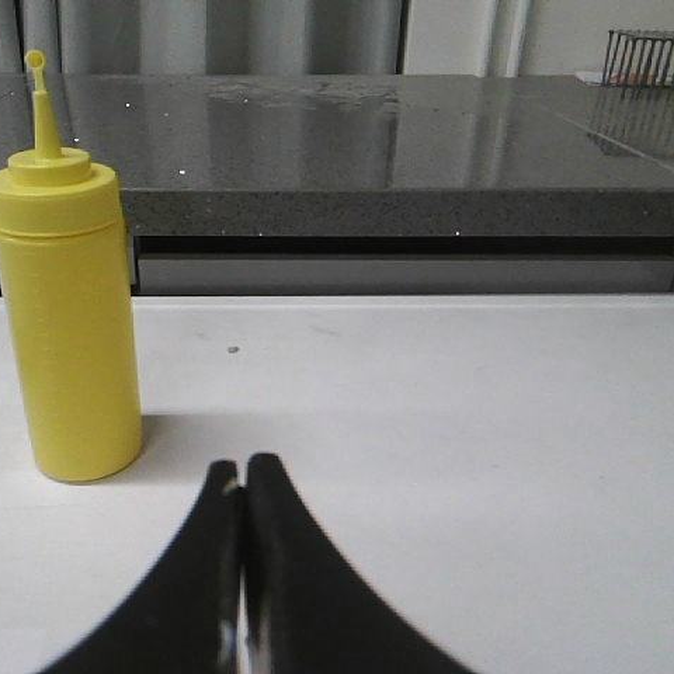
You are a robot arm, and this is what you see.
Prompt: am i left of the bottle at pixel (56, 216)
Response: No.

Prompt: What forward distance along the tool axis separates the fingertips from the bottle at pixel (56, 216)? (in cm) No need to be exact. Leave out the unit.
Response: 21

